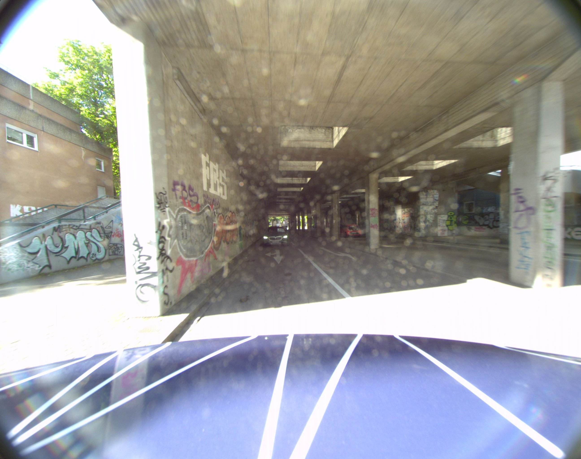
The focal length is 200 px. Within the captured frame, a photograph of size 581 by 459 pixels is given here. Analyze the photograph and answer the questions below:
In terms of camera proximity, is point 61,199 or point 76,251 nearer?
point 76,251

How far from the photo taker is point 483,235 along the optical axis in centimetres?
1670

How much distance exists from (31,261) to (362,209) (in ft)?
105

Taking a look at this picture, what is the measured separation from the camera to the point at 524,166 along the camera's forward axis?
412cm

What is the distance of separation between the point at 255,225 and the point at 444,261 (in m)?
15.7

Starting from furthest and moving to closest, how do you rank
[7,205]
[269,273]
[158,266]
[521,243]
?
1. [7,205]
2. [269,273]
3. [521,243]
4. [158,266]

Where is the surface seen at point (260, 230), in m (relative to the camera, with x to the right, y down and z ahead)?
(-4.08, -0.11, 26.60)

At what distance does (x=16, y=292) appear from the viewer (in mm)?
5350

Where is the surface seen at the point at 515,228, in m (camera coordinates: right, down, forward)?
(4.72, -0.07, 4.31)

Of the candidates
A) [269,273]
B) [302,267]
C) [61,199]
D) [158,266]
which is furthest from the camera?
[61,199]

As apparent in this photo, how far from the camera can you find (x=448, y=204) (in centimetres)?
1874

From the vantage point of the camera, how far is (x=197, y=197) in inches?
219

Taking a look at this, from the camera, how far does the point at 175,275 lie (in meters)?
4.11

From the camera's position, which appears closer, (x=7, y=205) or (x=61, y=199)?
(x=7, y=205)

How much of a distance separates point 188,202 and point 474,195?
2202 centimetres

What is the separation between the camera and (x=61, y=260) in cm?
705

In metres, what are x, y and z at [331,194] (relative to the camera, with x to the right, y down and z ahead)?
(3.55, -3.37, 18.33)

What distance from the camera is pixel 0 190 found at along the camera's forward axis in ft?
41.9

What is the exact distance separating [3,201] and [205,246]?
1737cm

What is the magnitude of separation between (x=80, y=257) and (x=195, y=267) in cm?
613

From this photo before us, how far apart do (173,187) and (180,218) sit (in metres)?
0.67

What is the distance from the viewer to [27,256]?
20.0 ft

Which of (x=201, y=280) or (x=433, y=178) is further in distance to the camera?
(x=433, y=178)
